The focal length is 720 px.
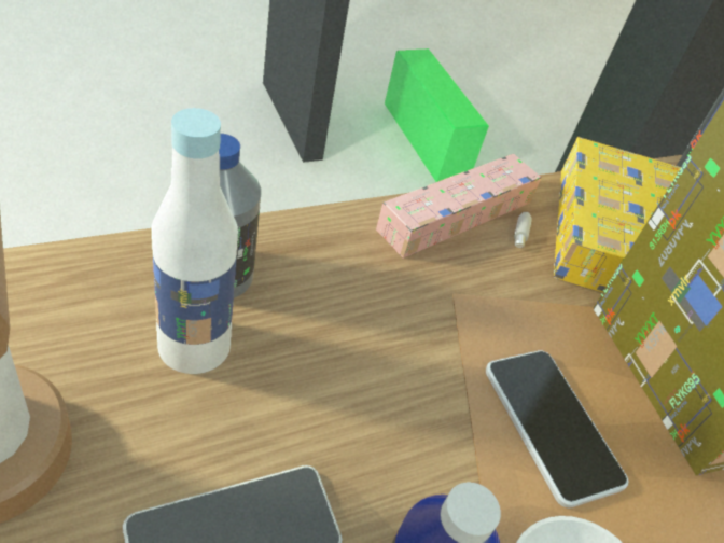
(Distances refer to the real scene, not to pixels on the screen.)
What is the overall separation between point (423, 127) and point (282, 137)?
42.4 cm

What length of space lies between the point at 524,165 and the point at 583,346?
0.749 feet

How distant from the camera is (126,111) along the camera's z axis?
83.25 inches

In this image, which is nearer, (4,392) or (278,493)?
(4,392)

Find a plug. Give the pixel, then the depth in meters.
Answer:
(523, 230), 0.772 meters

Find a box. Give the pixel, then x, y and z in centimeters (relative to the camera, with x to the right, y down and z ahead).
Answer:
(456, 204), at (9.7, -7.0, 74.2)

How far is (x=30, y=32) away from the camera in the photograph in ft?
7.543

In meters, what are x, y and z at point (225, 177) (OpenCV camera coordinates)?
(-0.108, -0.075, 0.572)

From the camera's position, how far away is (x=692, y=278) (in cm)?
59.4

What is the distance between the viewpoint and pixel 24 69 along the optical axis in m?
2.165

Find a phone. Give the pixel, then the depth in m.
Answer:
[556,429], 0.609 m

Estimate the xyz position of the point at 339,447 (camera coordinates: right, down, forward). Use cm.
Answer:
(-1.8, 14.0, 57.4)

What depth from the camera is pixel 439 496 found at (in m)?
0.433

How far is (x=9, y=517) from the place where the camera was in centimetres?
48.8

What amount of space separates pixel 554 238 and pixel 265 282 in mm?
329

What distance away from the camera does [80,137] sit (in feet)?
6.568

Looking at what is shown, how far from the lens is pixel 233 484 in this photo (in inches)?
21.17

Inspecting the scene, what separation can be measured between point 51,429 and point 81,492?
0.051m
